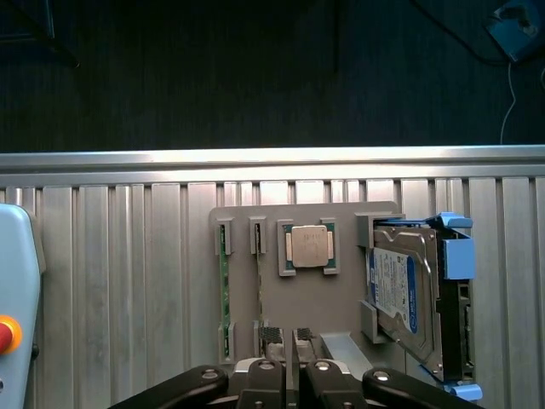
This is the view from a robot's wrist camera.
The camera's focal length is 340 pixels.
Operator: The holder located at (349, 225) or the spot at pixel (386, 223), farther from camera?
Robot: The holder located at (349, 225)
Operator: Tell me how far into the scene the ram located at (259, 285) sits, measured from the camera.
Robot: Approx. 347 millimeters
Operator: For my depth test, please say which of the hard drive located at (396, 290) and the processor chip located at (308, 247) is the farther object.
Robot: The processor chip
Operator: The spot at pixel (455, 239) is how far from the camera?
Robot: Approx. 216 millimeters
Operator: When you look at this photo, can you tell me which of the two, the spot at pixel (42, 381) or the spot at pixel (464, 77), is positioned farther away from the camera that took it?
Robot: The spot at pixel (464, 77)
Operator: How far from the camera would you say the spot at pixel (102, 74) is?
Robot: Approx. 1210 millimeters
Operator: Give the depth of the spot at pixel (323, 210) relative to the camera.
Robot: Approx. 368 millimeters
